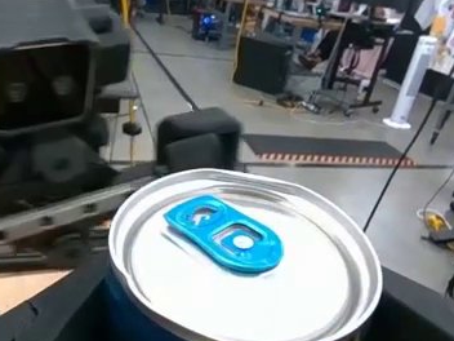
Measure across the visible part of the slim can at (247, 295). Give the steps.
Actual size ~ 5.1 cm
Endpoints: (108, 295), (379, 295)
Size in the image = 379 - 108 = 271 px
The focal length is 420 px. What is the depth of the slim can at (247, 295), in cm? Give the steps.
Depth = focal length * actual size / size in the image = 420 * 5.1 / 271 = 7.9 cm
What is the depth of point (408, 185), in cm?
303.9
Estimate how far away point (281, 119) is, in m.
3.88
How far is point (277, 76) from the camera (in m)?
4.40
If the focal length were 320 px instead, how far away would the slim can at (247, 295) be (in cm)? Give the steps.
Depth = focal length * actual size / size in the image = 320 * 5.1 / 271 = 6.0 cm
